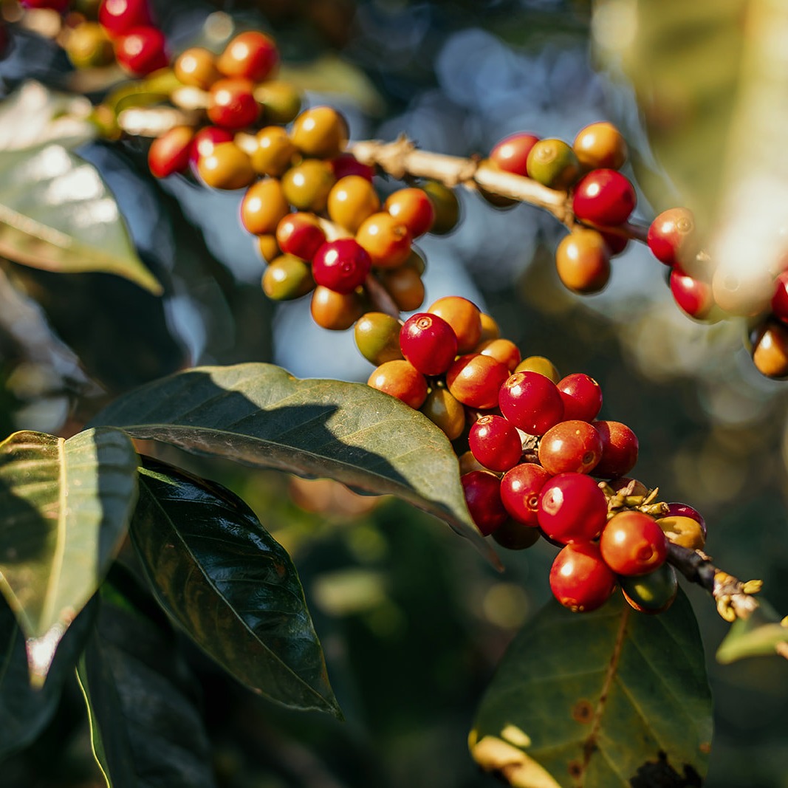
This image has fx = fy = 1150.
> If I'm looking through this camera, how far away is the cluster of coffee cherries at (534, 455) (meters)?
0.236 m
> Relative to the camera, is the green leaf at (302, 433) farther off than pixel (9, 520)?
yes
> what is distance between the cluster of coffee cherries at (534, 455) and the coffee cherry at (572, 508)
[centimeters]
2.4 cm
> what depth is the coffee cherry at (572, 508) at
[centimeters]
21.4 cm
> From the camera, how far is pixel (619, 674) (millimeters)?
252 mm
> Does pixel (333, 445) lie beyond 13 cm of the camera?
yes
